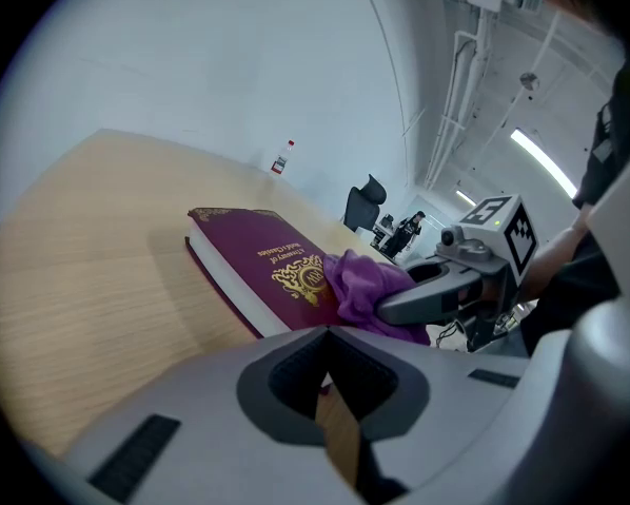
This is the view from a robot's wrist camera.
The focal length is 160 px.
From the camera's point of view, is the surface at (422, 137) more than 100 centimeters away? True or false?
true
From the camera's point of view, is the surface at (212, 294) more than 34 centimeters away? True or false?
false
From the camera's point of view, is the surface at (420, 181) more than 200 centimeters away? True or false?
true
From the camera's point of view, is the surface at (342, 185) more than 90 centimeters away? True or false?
true
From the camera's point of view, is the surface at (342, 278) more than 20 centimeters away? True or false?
false
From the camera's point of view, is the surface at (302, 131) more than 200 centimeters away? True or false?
false
